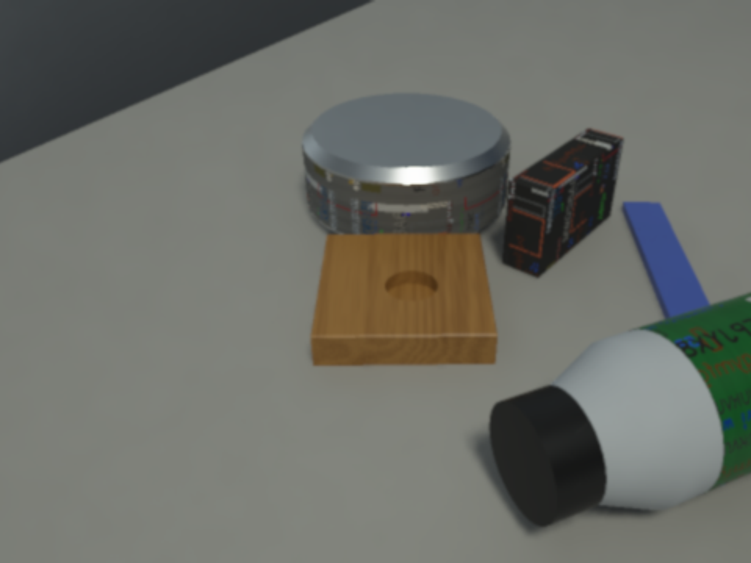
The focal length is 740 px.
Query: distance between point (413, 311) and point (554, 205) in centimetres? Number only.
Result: 6.6
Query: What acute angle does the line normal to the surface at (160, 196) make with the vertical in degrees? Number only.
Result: 0
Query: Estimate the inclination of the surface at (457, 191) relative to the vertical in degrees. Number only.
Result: 0
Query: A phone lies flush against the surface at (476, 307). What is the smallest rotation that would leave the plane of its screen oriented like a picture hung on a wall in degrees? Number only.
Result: 90
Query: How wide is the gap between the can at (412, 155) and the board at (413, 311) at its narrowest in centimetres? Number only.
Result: 0.3
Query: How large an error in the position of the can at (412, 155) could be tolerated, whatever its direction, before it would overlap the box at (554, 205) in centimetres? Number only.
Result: 1.6
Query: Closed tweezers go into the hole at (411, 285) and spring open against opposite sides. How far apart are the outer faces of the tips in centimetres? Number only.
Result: 1.8
